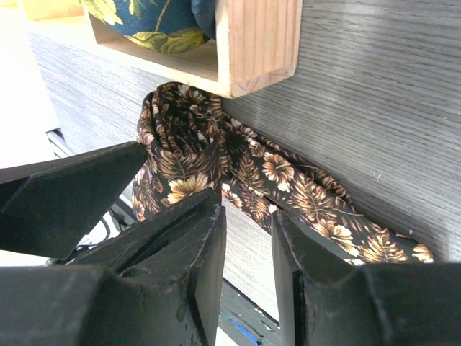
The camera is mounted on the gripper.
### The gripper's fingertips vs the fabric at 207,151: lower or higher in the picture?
Lower.

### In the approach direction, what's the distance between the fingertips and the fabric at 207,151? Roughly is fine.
~5 centimeters.

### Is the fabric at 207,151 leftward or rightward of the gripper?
Left.

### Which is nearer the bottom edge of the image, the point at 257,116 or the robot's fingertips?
The robot's fingertips.

